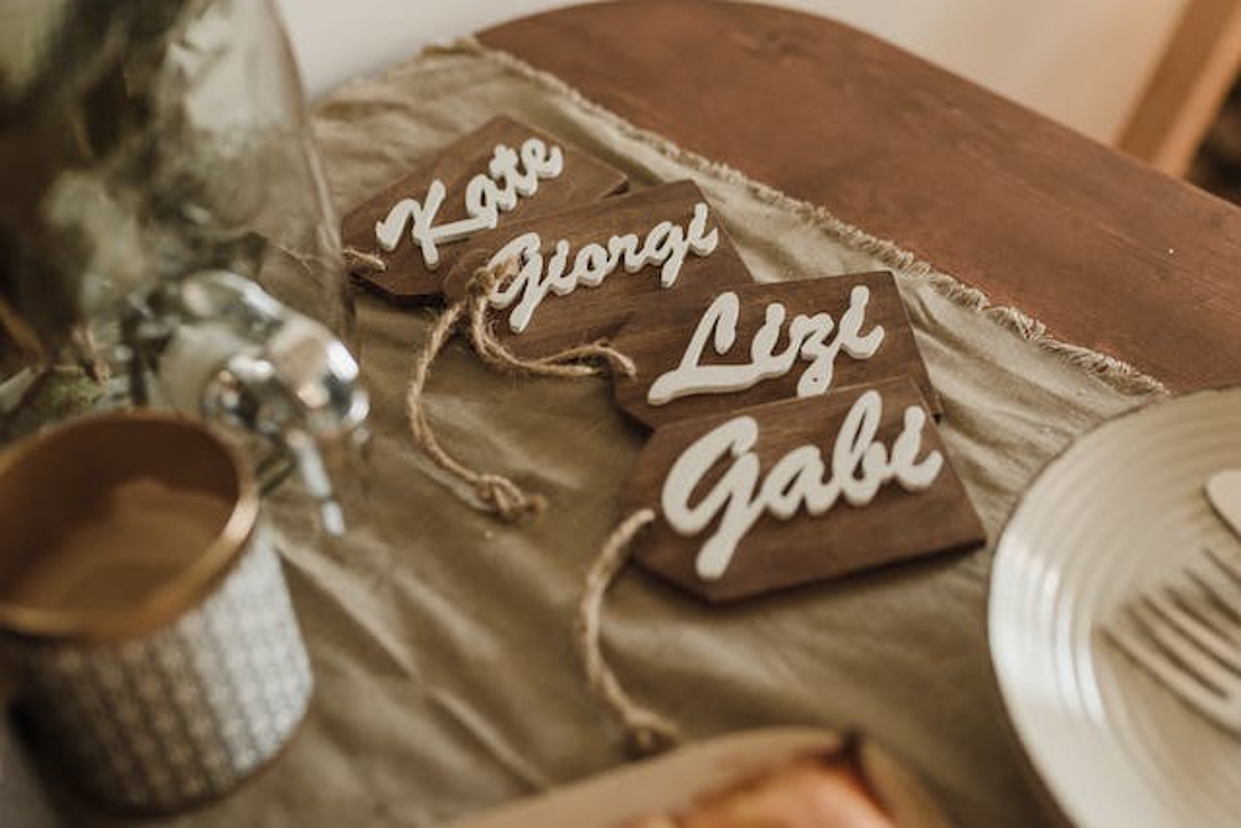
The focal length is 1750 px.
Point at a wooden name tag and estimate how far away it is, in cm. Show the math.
Pixel: (799, 491)
Opposite edges: (625, 510), (951, 472)
Span in pixels = sqrt((951 - 625)**2 + (510 - 472)**2) = 328 px
Physical span ~ 8.8 cm
Depth = focal length * physical span / span in pixels = 1750 * 8.8 / 328 = 47.0 cm
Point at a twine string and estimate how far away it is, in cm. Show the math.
Pixel: (497, 359)
Opposite edges: (487, 509), (509, 260)
Span in pixels = sqrt((509 - 487)**2 + (509 - 260)**2) = 250 px
Physical span ~ 7.4 cm
Depth = focal length * physical span / span in pixels = 1750 * 7.4 / 250 = 51.8 cm
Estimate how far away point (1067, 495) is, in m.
0.456
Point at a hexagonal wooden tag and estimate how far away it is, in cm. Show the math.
Pixel: (600, 266)
Opposite edges: (448, 297), (724, 231)
Span in pixels = sqrt((724 - 448)**2 + (297 - 231)**2) = 284 px
Physical span ~ 8.8 cm
Depth = focal length * physical span / span in pixels = 1750 * 8.8 / 284 = 54.2 cm
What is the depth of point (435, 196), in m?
0.569
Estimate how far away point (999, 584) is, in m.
0.437
